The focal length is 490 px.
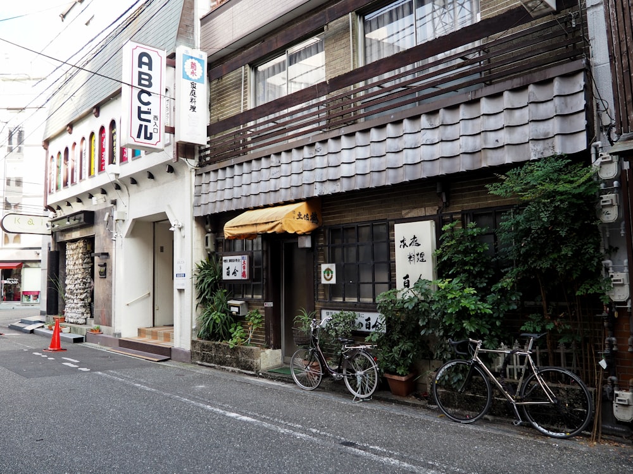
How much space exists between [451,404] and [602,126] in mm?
4098

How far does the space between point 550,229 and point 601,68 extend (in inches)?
83.6

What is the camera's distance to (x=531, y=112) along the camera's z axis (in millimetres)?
6555

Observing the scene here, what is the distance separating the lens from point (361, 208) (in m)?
9.10

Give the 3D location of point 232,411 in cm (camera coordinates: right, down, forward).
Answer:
(-123, 256, 718)

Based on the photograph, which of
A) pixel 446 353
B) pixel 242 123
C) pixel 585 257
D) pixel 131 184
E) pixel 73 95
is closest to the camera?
pixel 585 257

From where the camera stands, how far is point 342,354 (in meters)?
8.11

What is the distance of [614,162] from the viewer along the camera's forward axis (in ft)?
18.7

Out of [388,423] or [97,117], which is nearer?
[388,423]

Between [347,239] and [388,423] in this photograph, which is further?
[347,239]

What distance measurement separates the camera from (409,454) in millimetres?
5258

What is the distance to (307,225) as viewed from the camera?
9.46 metres

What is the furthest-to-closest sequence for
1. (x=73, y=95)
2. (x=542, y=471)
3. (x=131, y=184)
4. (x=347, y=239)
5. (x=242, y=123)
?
1. (x=73, y=95)
2. (x=131, y=184)
3. (x=242, y=123)
4. (x=347, y=239)
5. (x=542, y=471)

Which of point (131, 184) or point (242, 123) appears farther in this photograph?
point (131, 184)

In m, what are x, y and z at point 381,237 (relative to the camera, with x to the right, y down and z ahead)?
(1.17, 0.02, 8.82)

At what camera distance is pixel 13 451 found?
17.8 ft

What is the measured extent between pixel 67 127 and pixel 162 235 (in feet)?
21.5

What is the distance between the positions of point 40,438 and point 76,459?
3.40 feet

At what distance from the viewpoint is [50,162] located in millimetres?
20359

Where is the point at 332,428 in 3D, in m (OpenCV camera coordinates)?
(0.20, 2.45, 6.23)

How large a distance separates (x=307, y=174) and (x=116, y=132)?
905 cm

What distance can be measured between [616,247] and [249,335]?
755cm

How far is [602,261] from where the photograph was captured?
5754 millimetres
